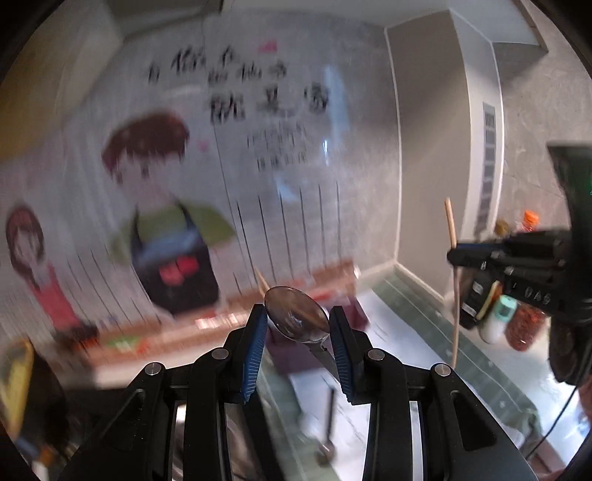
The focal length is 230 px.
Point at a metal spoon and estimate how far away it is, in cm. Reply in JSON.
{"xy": [296, 319], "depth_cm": 13.1}
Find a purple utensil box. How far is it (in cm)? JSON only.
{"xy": [296, 357], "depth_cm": 38.1}
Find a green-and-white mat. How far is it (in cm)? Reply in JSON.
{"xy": [425, 333], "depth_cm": 43.9}
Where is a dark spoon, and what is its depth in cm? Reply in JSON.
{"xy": [328, 425], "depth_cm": 30.7}
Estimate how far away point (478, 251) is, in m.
0.148
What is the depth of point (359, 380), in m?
0.066
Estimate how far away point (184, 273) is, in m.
0.412
